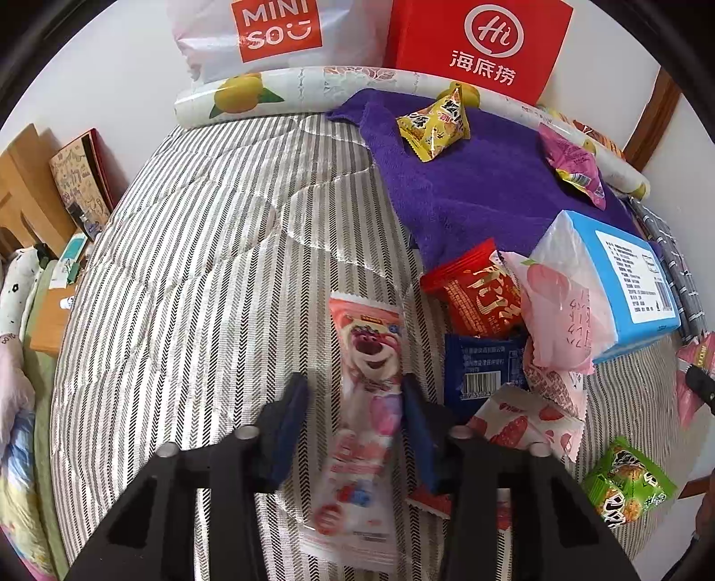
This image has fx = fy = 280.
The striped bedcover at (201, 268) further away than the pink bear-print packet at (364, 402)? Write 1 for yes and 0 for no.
1
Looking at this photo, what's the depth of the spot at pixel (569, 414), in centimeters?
~9.8 centimeters
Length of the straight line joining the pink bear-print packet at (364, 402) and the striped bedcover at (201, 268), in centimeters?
~12.4 centimeters
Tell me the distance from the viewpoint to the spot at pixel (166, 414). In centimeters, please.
~10.9 centimeters
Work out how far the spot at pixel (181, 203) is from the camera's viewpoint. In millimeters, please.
~176 millimeters
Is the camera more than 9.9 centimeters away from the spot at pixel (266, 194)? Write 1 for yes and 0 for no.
1
